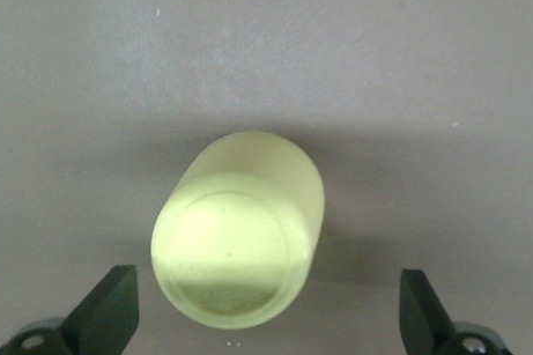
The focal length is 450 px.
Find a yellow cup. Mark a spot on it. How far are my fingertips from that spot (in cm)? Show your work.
Where the fingertips would meet: at (272, 280), depth ≈ 16.4 cm
Yellow cup: at (238, 230), depth ≈ 15.4 cm
Ahead = object depth - fingertip depth = 15.4 - 16.4 = -1.0 cm
Right of the fingertips ≈ -1.1 cm
Down from the fingertips ≈ -2.1 cm
Straight-line distance = √(ahead² + right² + down²) = √((-1.0)² + (-1.1)² + (-2.1)²) = 2.6 cm
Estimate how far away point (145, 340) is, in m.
0.237
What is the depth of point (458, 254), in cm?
23.8
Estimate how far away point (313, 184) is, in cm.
20.9
